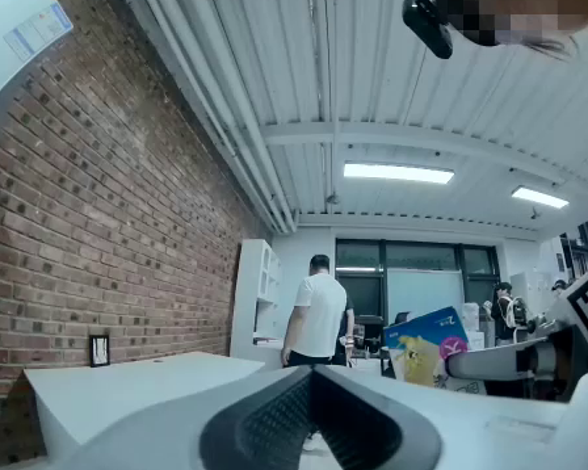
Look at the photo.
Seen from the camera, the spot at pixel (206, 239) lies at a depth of 67.5 in.
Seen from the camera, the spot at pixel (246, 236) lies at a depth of 101.2 in.
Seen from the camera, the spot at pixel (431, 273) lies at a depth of 131.8 in.
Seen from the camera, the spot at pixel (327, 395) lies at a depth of 3.1 in.
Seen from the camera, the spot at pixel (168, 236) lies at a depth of 49.7 in.
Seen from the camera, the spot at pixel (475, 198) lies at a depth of 100.4 in.
